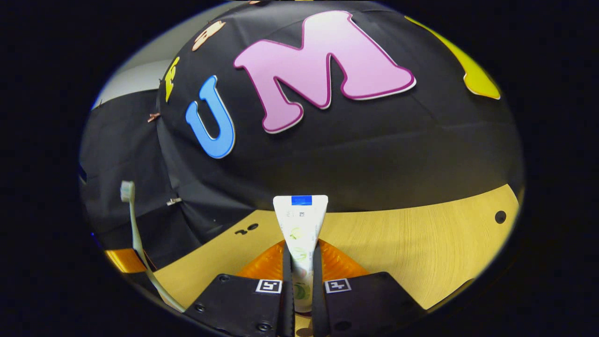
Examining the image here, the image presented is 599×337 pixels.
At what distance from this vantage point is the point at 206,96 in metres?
0.38

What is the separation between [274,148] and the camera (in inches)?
15.28

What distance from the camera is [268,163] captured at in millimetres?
430

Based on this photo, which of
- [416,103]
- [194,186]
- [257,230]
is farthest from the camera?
[194,186]

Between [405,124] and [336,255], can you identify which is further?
[405,124]

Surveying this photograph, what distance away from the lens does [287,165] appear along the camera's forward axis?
1.338 feet

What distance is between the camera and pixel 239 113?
36.3 cm

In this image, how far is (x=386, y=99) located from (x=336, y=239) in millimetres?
374

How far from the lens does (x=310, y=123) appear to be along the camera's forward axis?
0.30 meters

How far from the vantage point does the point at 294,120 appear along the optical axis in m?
0.32

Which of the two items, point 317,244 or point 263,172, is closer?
point 317,244

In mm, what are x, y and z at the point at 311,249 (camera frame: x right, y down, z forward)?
(10, 71, 108)

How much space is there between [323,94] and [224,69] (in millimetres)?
319

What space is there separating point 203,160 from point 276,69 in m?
0.56

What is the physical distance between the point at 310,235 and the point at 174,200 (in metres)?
1.01

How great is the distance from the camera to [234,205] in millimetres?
747

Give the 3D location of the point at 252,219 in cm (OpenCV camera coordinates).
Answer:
(-22.4, 25.2, 65.0)

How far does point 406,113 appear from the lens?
0.21 m

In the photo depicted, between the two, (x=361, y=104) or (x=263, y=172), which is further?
(x=263, y=172)

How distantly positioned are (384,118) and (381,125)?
0.061 ft

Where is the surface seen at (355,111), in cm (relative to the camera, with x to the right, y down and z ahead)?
(10.6, -13.1, 25.0)

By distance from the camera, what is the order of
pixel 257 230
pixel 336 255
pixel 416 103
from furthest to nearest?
pixel 257 230, pixel 416 103, pixel 336 255

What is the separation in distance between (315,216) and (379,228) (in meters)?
0.30
